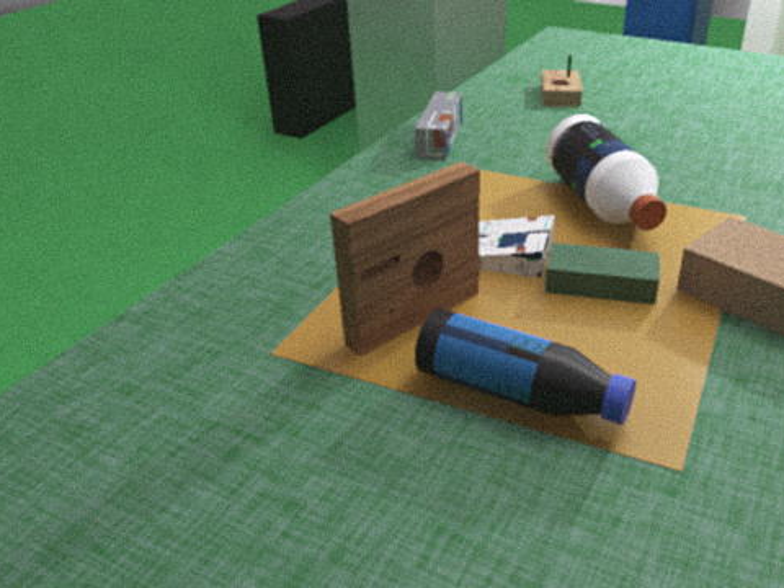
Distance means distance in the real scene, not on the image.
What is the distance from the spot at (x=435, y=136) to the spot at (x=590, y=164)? 19.9 cm
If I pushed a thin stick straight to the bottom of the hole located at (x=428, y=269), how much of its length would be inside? 1.7 cm
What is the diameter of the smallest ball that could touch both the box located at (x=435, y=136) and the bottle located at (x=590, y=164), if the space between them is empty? 11.5 cm
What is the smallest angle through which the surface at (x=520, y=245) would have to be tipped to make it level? 12°
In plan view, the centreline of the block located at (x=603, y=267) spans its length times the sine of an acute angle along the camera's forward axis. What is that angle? 16°
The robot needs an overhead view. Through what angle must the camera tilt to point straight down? 56°
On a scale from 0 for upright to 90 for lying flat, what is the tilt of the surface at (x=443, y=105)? 89°
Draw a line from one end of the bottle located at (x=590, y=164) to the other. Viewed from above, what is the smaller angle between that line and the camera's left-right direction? 77°
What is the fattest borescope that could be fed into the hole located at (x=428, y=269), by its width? 3.1 cm
